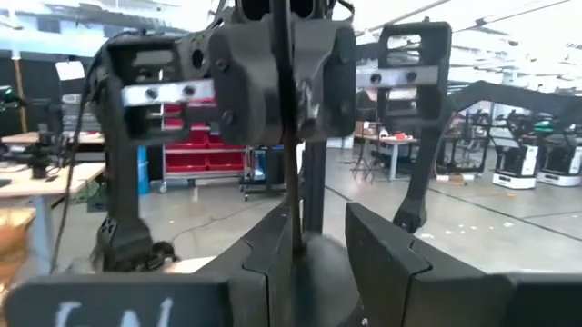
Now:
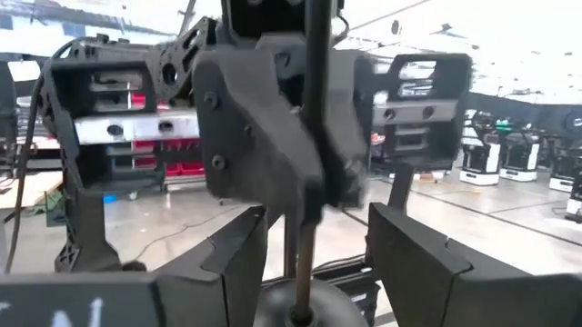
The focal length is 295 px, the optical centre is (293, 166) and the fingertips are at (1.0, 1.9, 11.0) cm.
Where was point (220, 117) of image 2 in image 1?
[228, 79]
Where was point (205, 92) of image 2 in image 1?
[216, 59]
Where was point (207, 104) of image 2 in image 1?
[218, 69]
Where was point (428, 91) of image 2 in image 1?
[417, 61]
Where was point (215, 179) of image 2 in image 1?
[227, 131]
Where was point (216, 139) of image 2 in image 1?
[225, 97]
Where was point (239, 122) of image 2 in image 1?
[242, 82]
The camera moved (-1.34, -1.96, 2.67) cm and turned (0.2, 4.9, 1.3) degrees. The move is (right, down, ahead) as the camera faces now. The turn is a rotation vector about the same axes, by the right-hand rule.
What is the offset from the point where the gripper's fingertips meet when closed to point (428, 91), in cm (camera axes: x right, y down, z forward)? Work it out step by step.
In image 1: (417, 61)
Lens distortion: small
Without the rotation = (417, 61) rotated by (-0.2, -4.9, -1.3) degrees = (386, 63)
Parallax in x = 386 - 428 = -42 px
Pixels from centre = 386 - 293 = 93 px
Depth = (focal length × move right - pixels from centre × move ahead) / parallax = (295 × (-1.34) - 93 × 2.67) / (-42) = (-395.3 - 248.31) / (-42) = -643.61 / (-42) = 15.3 cm
Right of the camera = (x - centre x) × depth / focal length = (428 - 293) × 15.3 / 295 = 7.0 cm
Down from the camera = (y - centre y) × depth / focal length = (91 - 166) × 15.3 / 295 = -3.9 cm
From the fingertips = (right, down, depth) - fingertips = (7.0, -3.9, 15.3) - (1.0, 1.9, 11.0) = (6.0, -5.8, 4.3) cm
Between the fingers? no
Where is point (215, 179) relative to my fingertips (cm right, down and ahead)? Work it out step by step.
In image 1: (227, 131)
Lens distortion: small
Without the rotation = (227, 131) rotated by (-0.2, -4.9, -1.3) degrees = (199, 133)
Parallax in y = 133 - 179 = -46 px
Pixels from centre = 133 - 166 = -33 px
Depth = (focal length × move down - pixels from centre × move ahead) / parallax = (295 × (-1.96) - (-33) × 2.67) / (-46) = (-578.2 - (-88.11)) / (-46) = -490.09 / (-46) = 10.7 cm
Right of the camera = (x - centre x) × depth / focal length = (215 - 293) × 10.7 / 295 = -2.8 cm
Down from the camera = (y - centre y) × depth / focal length = (179 - 166) × 10.7 / 295 = 0.5 cm
From the fingertips = (right, down, depth) - fingertips = (-2.8, 0.5, 10.7) - (1.0, 1.9, 11.0) = (-3.8, -1.4, -0.3) cm
Between the fingers? maybe
